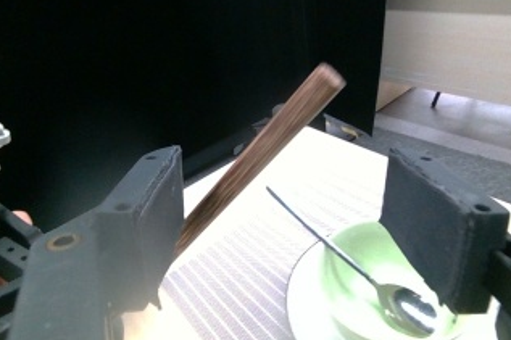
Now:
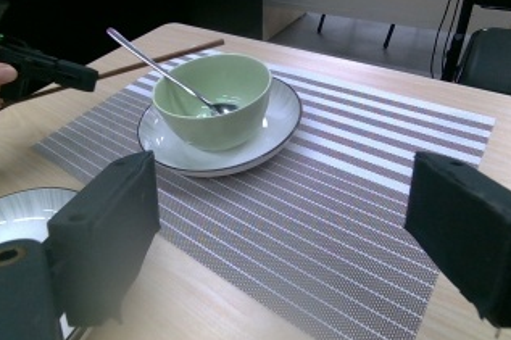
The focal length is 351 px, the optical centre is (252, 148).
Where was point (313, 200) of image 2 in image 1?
out of view
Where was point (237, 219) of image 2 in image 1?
out of view
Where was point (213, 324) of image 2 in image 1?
out of view
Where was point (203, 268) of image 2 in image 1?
out of view
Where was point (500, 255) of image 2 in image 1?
on the gripper
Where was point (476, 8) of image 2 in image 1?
out of view
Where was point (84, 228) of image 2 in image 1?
on the gripper
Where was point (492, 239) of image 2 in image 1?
on the gripper
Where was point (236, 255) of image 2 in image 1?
out of view
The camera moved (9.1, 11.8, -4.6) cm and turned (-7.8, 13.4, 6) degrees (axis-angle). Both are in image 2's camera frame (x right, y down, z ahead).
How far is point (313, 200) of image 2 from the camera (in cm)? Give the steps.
Match in image 1: out of view, so can't triangulate
Estimated depth ~ 31.9 cm
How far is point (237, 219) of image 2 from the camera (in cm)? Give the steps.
Match in image 1: out of view, so can't triangulate
Estimated depth ~ 31.3 cm
